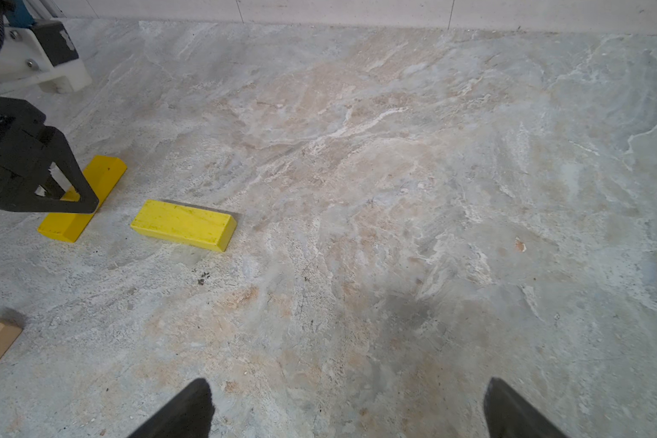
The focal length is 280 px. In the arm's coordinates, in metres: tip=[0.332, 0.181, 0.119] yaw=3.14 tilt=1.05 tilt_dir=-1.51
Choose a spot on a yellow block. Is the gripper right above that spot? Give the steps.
Yellow block: pixel (202, 228)
Spot straight below the gripper: (361, 409)
Error right in the image ~ -0.133 m
Error up in the image ~ 0.125 m
Image right, in the arm's axes = (cos(yaw), sin(yaw)) = (cos(3.14), sin(3.14)) = (-1.000, 0.002)
Image up, in the arm's axes = (-sin(yaw), cos(yaw)) = (-0.002, -1.000)
Move = error right * image right + error up * image up = -0.133 * (-1.000, 0.002) + 0.125 * (-0.002, -1.000) = (0.133, -0.125) m
Goal = tip + move = (0.332, 0.181) + (0.133, -0.125) = (0.465, 0.056) m
Length of the move = sqrt(0.133**2 + (-0.125)**2) = 0.183 m
Lined up (within 0.02 m)? 0.183 >= 0.02, so no
